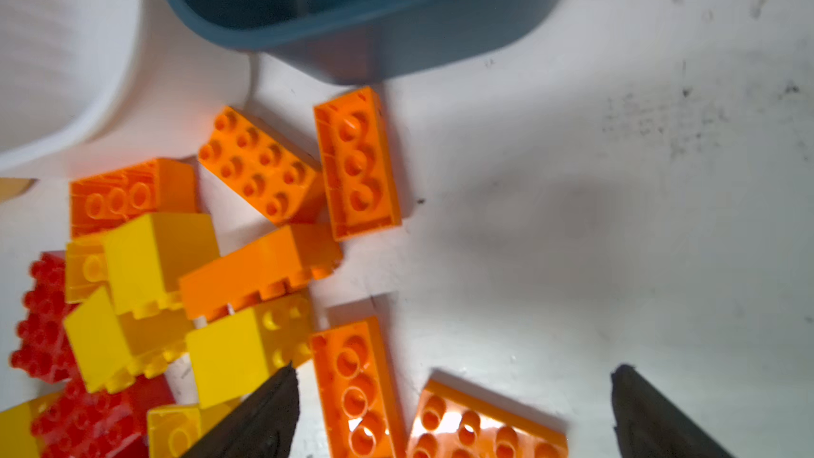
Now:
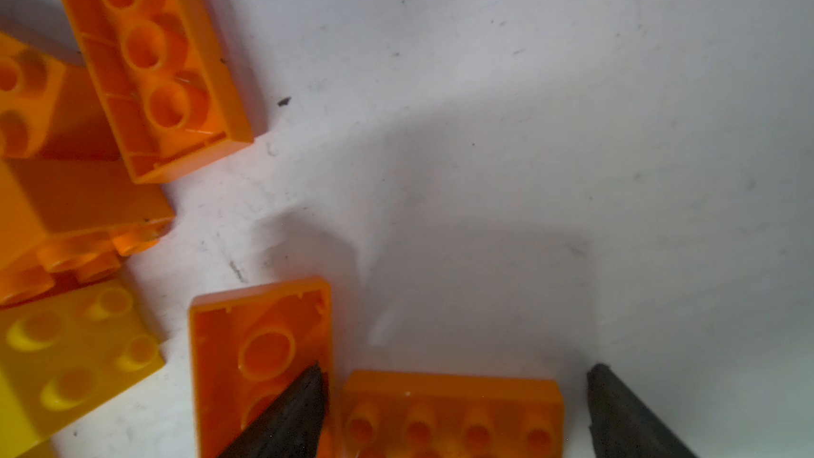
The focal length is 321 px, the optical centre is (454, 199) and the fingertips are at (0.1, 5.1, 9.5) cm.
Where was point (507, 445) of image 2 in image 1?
out of view
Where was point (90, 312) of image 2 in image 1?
[292, 311]
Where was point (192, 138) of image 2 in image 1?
[367, 217]
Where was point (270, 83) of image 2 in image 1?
[414, 189]
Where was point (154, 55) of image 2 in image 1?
[357, 169]
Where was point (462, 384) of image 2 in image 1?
[500, 413]
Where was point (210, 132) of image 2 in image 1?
[379, 215]
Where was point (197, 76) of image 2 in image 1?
[378, 182]
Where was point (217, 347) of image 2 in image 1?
[350, 347]
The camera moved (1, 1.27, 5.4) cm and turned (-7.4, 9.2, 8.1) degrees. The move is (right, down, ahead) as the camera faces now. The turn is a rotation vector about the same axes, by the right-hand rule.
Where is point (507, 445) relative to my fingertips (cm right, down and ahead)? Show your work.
Match in image 1: out of view, so can't triangulate
Estimated depth ~ 9.1 cm
Right of the camera ~ 1.5 cm
Down from the camera ~ 6.5 cm
Offset = (right, down, depth) - fingertips = (1.5, 6.5, 9.1) - (0.1, 5.1, 9.5) = (1.4, 1.4, -0.4) cm
Between the fingers? maybe
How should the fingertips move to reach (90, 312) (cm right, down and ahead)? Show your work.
Match in image 1: (292, 311)
Lens distortion: small
Corrected for the turn = (292, 311) rotated by (7.4, -9.2, -8.1) degrees = (246, 301)
Disparity in x = 246 - 90 = 156 px
Pixels from centre = 246 - 454 = -208 px
Depth = (focal length * move right - pixels from centre * move ahead) / disparity = (321 * 1 - (-208) * 5.4) / 156 = (321 - (-1123.2)) / 156 = 1444.2 / 156 = 9.3 cm
Right of the camera ~ -10.6 cm
Down from the camera ~ 3.0 cm
Offset = (right, down, depth) - fingertips = (-10.6, 3.0, 9.3) - (0.1, 5.1, 9.5) = (-10.7, -2.1, -0.2) cm
Between the fingers? no
